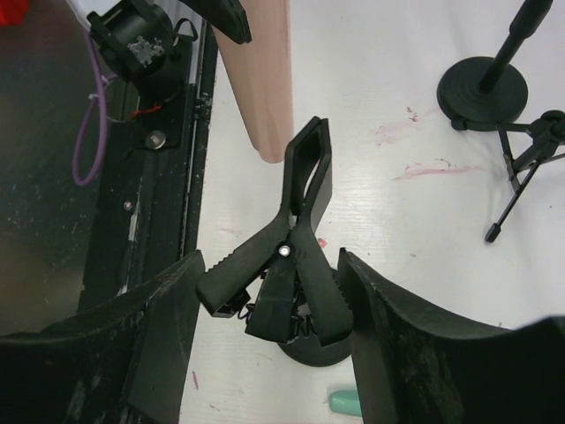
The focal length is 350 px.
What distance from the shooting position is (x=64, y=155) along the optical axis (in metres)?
0.510

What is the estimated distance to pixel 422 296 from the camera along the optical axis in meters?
0.390

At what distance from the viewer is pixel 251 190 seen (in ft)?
1.497

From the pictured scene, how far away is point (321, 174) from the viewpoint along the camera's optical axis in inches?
5.08

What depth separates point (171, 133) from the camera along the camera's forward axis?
49.3 centimetres

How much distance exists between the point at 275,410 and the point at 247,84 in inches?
13.49

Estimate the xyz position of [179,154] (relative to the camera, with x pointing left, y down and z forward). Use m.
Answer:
(0.148, -0.084, 0.488)

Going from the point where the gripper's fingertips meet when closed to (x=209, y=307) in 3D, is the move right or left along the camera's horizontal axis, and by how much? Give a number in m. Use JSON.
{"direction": "left", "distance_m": 0.018}

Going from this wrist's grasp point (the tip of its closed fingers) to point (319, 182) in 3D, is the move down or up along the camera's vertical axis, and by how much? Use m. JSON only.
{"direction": "up", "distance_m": 0.031}

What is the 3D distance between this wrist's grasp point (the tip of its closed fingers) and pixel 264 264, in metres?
0.035

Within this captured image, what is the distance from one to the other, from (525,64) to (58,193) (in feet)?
2.213

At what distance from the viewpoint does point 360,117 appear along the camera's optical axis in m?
0.471

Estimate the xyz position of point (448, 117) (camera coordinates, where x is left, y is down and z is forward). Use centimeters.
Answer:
(-21.6, -12.7, 45.6)

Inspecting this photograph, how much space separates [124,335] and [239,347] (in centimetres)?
34.3

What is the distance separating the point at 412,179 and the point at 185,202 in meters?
0.297

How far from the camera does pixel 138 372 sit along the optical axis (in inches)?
3.27

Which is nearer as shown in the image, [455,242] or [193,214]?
[455,242]

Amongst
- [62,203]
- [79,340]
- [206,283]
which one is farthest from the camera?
[62,203]

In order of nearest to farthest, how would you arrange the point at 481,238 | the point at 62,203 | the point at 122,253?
the point at 481,238
the point at 122,253
the point at 62,203

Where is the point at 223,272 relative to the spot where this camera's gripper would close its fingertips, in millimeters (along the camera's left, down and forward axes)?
(14, 0, -36)

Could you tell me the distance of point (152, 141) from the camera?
19.29 inches

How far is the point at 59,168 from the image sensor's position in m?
0.503

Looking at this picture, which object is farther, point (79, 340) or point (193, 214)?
point (193, 214)

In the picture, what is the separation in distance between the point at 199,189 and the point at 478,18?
473 mm

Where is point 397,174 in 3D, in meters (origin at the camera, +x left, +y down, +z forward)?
(-0.143, -0.050, 0.439)

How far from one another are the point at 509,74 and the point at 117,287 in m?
0.572

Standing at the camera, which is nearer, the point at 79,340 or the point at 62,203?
the point at 79,340
